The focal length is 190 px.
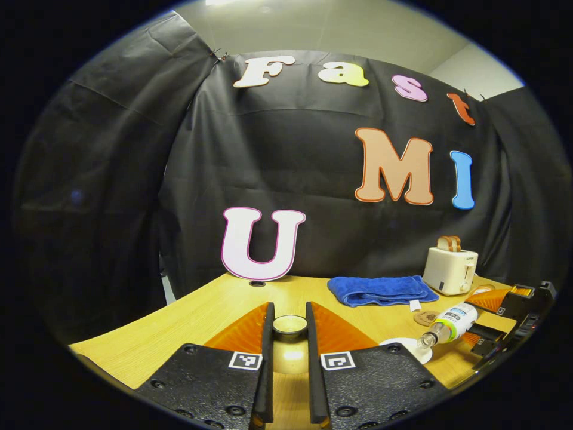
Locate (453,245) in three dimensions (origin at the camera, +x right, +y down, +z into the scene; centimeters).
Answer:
(54.6, 11.2, 44.0)

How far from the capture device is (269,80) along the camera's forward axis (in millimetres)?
712

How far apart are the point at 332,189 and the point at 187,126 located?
615mm

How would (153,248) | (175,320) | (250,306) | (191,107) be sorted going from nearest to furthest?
(175,320), (250,306), (153,248), (191,107)

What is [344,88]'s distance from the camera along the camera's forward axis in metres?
0.650

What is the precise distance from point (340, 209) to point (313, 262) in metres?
0.238

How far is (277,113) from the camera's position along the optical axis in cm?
68.9

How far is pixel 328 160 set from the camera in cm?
66.0

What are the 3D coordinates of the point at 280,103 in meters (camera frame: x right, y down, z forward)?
(-0.027, -0.546, 0.691)

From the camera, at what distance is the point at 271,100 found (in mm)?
696

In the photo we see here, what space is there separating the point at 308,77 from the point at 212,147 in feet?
1.943

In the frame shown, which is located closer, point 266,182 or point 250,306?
point 250,306

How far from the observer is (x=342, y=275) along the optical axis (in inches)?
26.15

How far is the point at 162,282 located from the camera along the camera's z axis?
0.565 m

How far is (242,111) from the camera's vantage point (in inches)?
28.15

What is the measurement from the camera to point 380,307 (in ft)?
1.358

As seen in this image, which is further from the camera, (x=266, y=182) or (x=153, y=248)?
(x=266, y=182)

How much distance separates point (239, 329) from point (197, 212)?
60.3cm

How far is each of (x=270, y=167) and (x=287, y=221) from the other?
238 mm

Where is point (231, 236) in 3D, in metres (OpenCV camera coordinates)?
(-0.203, 0.088, 0.676)

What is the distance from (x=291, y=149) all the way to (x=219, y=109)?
402 mm

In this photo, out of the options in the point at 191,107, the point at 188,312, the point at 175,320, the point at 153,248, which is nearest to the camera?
the point at 175,320

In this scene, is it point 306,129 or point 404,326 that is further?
point 306,129
